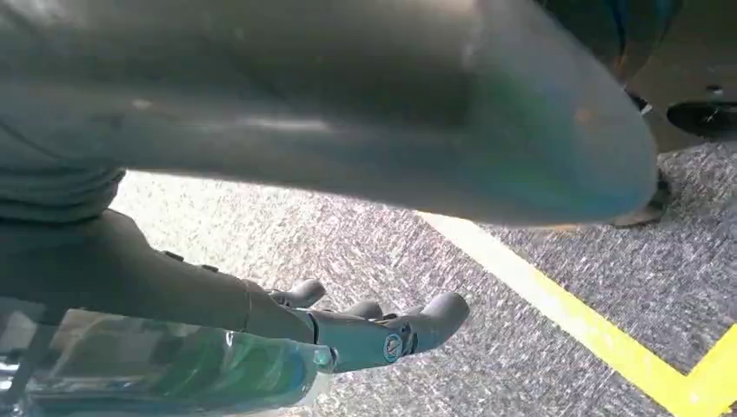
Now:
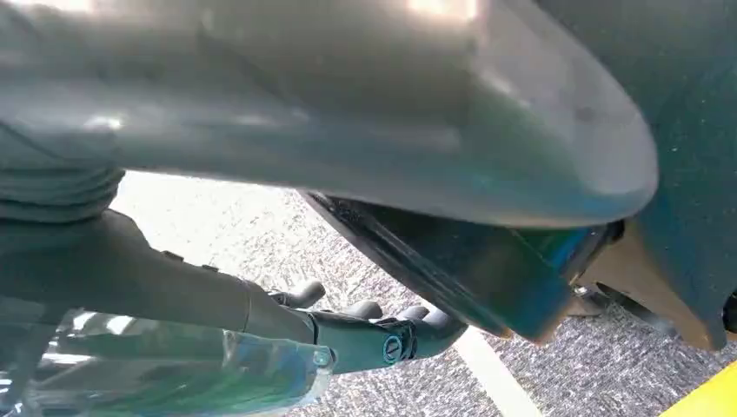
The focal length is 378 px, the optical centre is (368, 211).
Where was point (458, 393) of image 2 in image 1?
[531, 335]
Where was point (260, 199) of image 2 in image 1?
[284, 199]
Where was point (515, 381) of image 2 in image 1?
[588, 307]
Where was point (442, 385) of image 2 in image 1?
[512, 330]
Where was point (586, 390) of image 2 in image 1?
[666, 297]
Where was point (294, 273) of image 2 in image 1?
[334, 261]
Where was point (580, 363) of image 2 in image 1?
[652, 272]
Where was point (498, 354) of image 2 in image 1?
[562, 286]
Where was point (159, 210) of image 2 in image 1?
[188, 237]
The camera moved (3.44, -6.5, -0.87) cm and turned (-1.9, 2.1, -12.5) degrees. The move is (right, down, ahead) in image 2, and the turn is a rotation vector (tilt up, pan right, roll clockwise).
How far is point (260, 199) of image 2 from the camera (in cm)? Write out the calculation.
In image 1: (284, 199)
Lens distortion: small
Corrected for the turn = (284, 199) rotated by (1.9, -2.1, 12.5) degrees = (275, 167)
Parallax in y = 167 - 199 = -32 px
Pixels from centre = 167 - 211 = -44 px
Depth = (focal length · move down - pixels from centre · move ahead) / parallax = (378 · (-6.5) - (-44) · (-0.87)) / (-32) = (-2457 - 38.28) / (-32) = -2495.28 / (-32) = 78.0 cm
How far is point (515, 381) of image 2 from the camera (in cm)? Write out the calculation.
In image 1: (588, 307)
Lens distortion: small
Corrected for the turn = (588, 307) rotated by (1.9, -2.1, 12.5) degrees = (544, 335)
Parallax in y = 335 - 381 = -46 px
Pixels from centre = 335 - 211 = 124 px
Depth = (focal length · move down - pixels from centre · move ahead) / parallax = (378 · (-6.5) - 124 · (-0.87)) / (-46) = (-2457 - (-107.88)) / (-46) = -2349.12 / (-46) = 51.1 cm
